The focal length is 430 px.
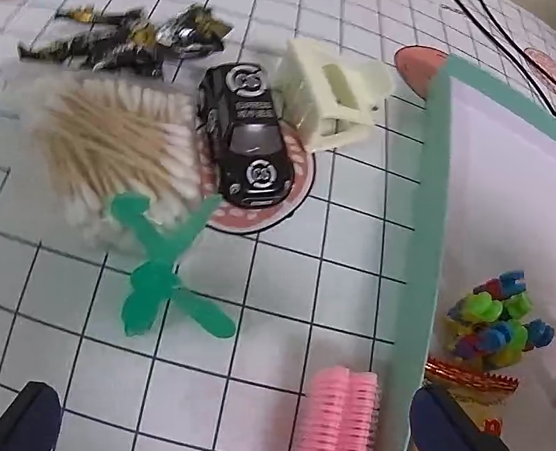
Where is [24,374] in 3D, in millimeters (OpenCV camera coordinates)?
(-93, 54, 131)

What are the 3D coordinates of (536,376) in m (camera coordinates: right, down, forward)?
(0.139, 0.075, 0.186)

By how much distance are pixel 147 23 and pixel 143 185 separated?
8.8 cm

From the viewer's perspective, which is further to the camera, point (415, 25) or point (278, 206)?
point (415, 25)

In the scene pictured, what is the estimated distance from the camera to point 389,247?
19.5 cm

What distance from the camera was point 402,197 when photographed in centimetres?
21.0

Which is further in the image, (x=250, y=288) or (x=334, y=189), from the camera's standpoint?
(x=334, y=189)

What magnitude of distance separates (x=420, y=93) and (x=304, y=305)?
161 millimetres

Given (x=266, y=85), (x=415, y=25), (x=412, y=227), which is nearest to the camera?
(x=266, y=85)

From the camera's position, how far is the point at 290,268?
17.7 cm

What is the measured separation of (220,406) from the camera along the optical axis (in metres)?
0.15

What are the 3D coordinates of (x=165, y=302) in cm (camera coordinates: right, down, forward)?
(-4.3, 2.9, 15.7)

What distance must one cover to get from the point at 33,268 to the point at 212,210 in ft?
0.25

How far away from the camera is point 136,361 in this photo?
0.476 ft

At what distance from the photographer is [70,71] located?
0.504 feet

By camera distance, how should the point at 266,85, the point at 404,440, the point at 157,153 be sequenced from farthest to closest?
the point at 266,85
the point at 157,153
the point at 404,440

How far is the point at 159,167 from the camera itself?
0.16 metres

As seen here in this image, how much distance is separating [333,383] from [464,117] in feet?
0.62

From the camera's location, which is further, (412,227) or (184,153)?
(412,227)

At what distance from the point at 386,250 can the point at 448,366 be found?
60mm

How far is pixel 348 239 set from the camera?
7.51 inches

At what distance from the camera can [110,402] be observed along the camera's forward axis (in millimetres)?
136

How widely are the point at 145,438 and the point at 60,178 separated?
0.10m
